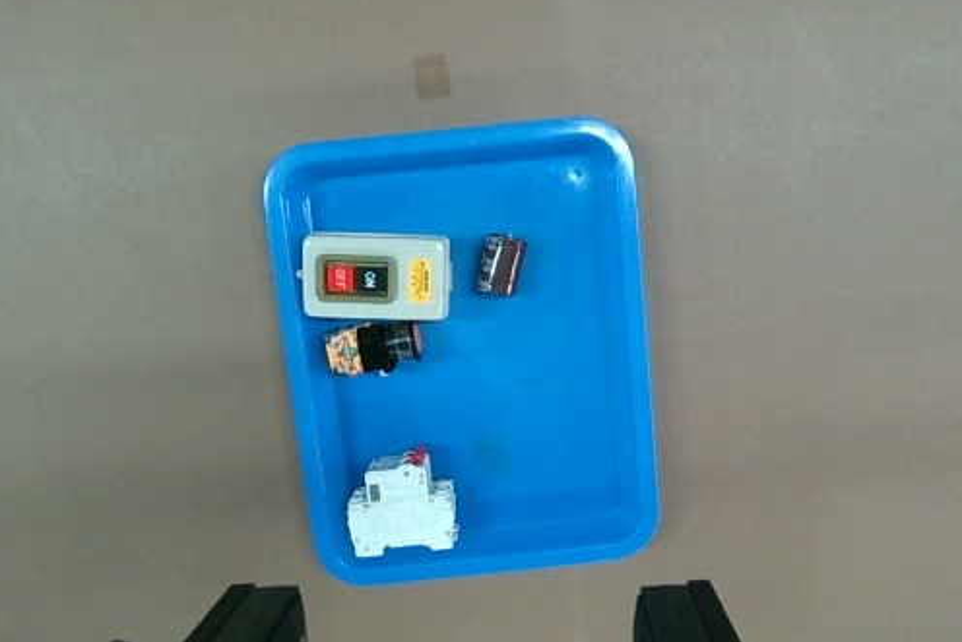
**To pick up the blue tray, how wide is it across, in cm?**
Around 26.1 cm, I'd say.

